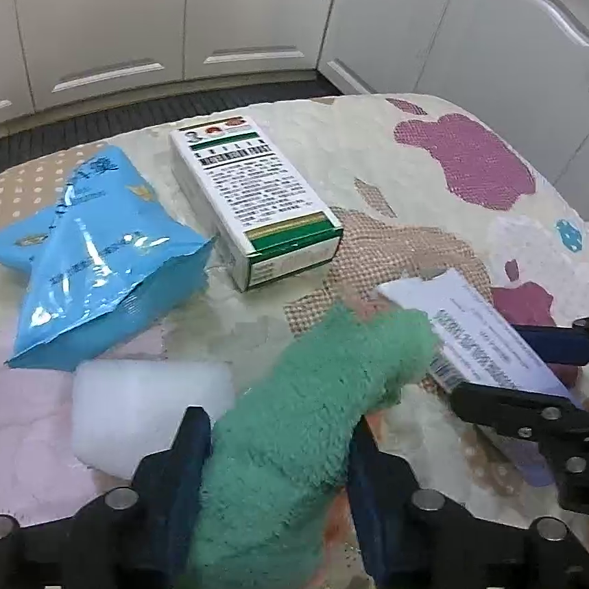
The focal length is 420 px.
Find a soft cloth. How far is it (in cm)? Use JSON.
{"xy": [277, 467], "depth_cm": 10.1}
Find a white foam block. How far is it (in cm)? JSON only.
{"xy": [128, 406], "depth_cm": 13.3}
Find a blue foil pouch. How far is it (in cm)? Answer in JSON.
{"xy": [116, 264], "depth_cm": 14.1}
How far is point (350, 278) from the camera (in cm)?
21.1
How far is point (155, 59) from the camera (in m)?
1.03
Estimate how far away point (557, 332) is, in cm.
17.2
